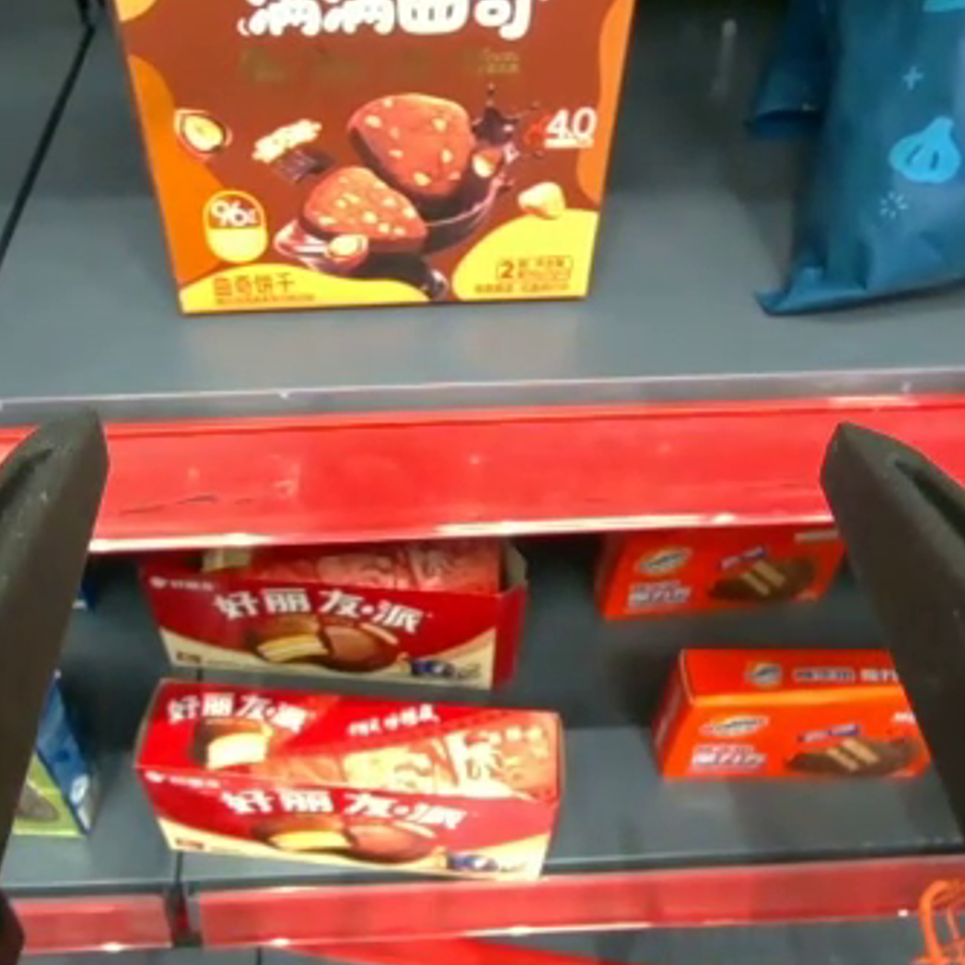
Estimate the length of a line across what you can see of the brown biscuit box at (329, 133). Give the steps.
Actual span ~ 13.4 cm
Endpoints: (143, 133), (612, 133)
Apparent span = 612 - 143 = 469 px
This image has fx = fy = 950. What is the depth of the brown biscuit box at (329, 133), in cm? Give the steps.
Depth = focal length * actual span / apparent span = 950 * 13.4 / 469 = 27.1 cm
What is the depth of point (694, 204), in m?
0.356
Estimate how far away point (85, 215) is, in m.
0.351
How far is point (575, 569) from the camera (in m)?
0.742
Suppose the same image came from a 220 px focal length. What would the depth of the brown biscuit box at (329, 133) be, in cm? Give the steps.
Depth = focal length * actual span / apparent span = 220 * 13.4 / 469 = 6.3 cm
